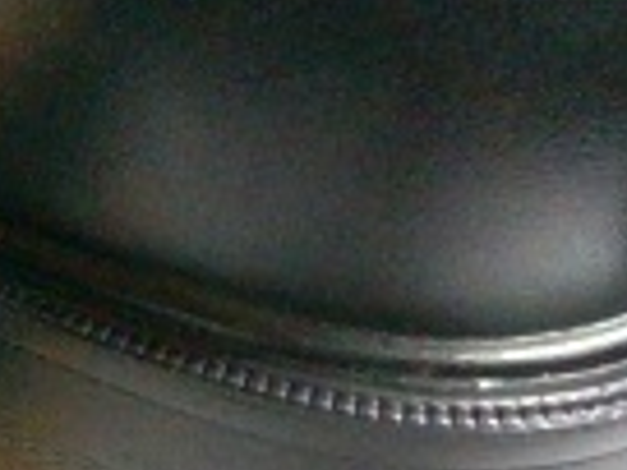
Q1. What's the camera depth reading for the surface at [472, 264]?
A1. Its depth is about 0.069 m.

Q2. How far away does the surface at [122, 274] sit from the point where this was shot?
A2. Roughly 0.077 m from the viewpoint.

Q3. the depth at the surface at [29, 135]?
A3. Maybe 0.072 m.

